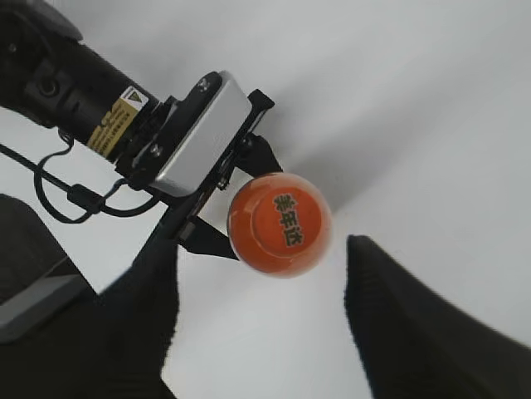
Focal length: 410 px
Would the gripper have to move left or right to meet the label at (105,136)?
Left
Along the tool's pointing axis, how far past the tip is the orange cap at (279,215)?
5.0 centimeters
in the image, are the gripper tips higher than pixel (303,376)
Yes
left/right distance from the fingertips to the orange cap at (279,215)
0.8 centimeters to the right
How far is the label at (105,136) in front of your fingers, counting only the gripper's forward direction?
16.0 centimeters
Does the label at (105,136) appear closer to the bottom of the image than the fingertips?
No
